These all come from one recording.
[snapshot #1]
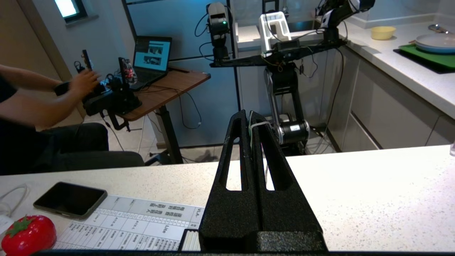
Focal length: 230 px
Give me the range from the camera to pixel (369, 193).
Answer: 48 cm.
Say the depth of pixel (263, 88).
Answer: 179 cm.
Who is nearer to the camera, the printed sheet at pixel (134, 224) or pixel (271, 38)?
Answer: The printed sheet at pixel (134, 224).
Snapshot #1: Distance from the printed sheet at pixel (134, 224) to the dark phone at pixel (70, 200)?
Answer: 20 cm.
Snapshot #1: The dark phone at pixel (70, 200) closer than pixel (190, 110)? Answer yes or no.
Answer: Yes.
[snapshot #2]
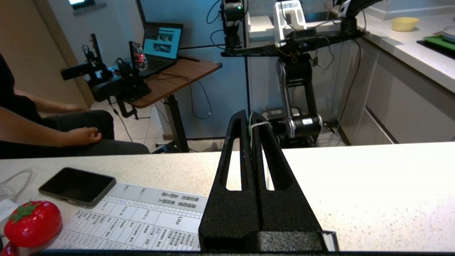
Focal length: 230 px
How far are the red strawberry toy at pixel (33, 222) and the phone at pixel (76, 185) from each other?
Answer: 13 cm.
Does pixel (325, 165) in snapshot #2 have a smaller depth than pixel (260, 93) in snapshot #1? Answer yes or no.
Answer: Yes.
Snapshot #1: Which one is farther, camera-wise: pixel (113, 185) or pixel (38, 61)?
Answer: Pixel (38, 61).
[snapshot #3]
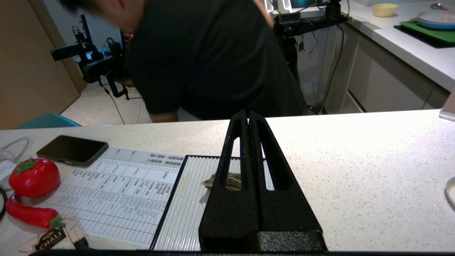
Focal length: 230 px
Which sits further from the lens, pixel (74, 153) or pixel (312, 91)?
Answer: Pixel (312, 91).
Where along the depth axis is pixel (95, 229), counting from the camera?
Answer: 41 cm.
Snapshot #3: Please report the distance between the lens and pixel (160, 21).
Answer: 54 cm.
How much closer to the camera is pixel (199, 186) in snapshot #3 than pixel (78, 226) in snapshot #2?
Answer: 17 cm.
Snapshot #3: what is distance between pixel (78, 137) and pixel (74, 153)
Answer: 7 cm.
